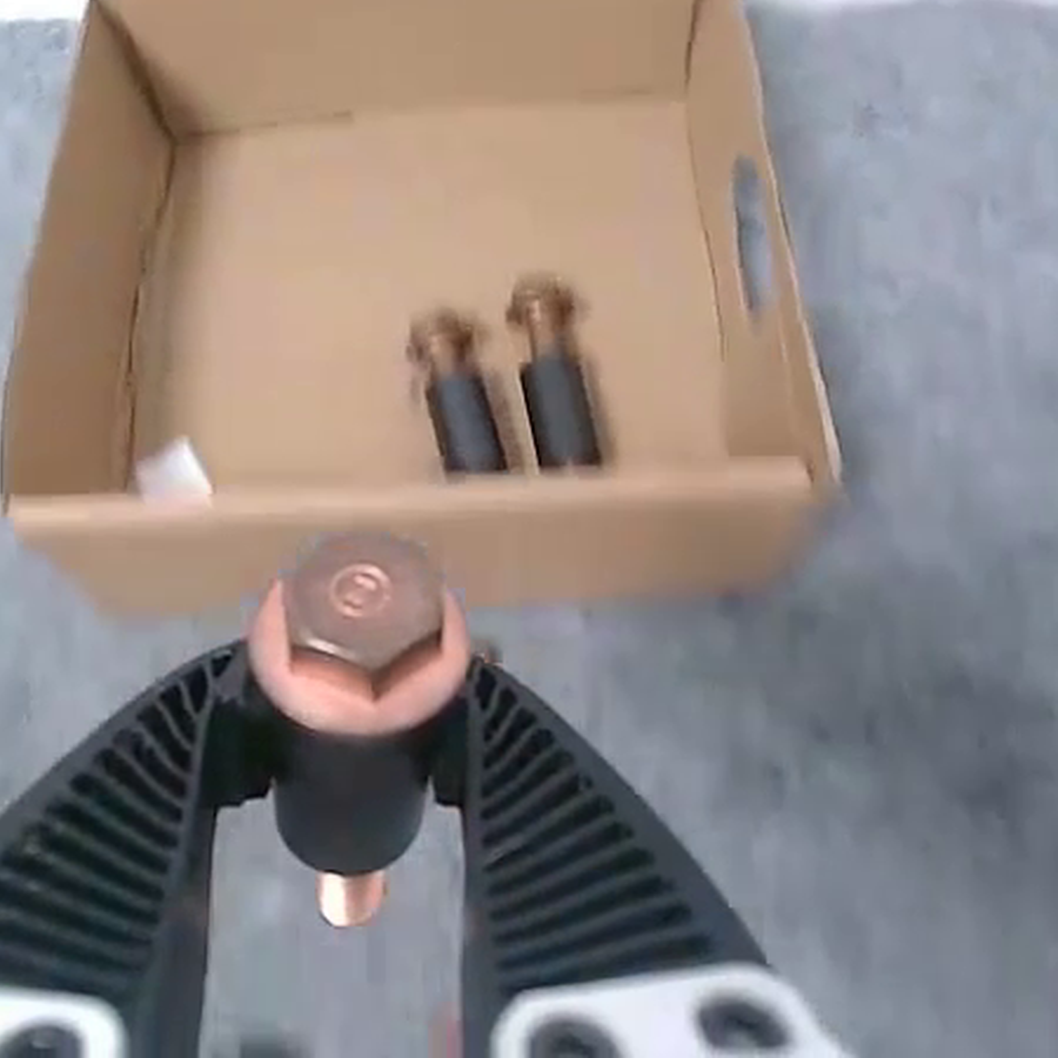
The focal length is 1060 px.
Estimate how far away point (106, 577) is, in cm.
27.9
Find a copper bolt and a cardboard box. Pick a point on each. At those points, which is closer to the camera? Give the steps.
Copper bolt: at (544, 306), depth: about 31.7 cm
Cardboard box: at (325, 142), depth: about 37.4 cm
Depths: 31.7 < 37.4
Answer: copper bolt
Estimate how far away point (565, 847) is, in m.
0.09
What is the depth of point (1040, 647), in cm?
27.3
